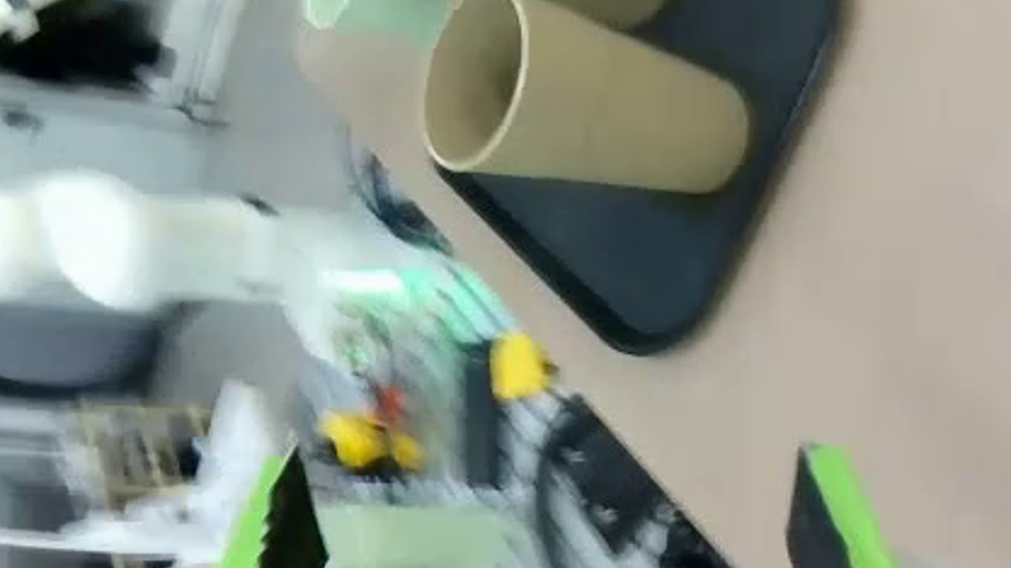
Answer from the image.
The cups at <580, 95> has a width of 73mm.
From one end to the other, the cups at <580, 95> is roughly 170mm.
